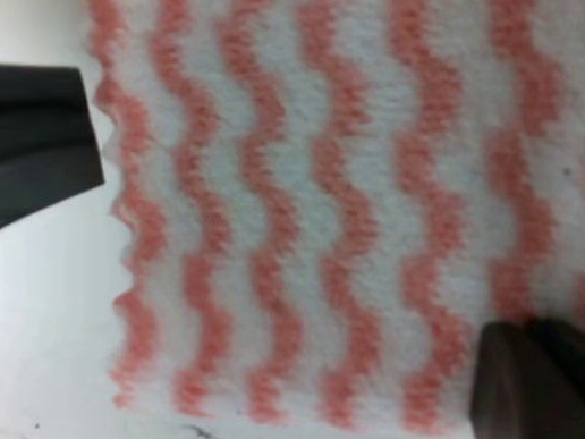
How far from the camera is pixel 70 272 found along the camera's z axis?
160 millimetres

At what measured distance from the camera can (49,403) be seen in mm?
178

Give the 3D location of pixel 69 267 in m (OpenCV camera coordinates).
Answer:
(-0.052, 0.011, 0.159)

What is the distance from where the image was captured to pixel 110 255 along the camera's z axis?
154 mm

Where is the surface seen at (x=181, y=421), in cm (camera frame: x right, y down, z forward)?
(-2.6, 4.8, 16.3)

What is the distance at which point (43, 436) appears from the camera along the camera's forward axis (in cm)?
18.3

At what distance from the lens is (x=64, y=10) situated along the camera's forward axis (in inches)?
5.36

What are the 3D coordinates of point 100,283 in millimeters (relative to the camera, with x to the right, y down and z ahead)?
(-44, 15, 158)

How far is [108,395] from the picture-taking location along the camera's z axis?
0.555 feet

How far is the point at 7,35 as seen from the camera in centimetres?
14.2

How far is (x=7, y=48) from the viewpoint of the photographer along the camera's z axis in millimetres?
143

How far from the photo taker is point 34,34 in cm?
14.0
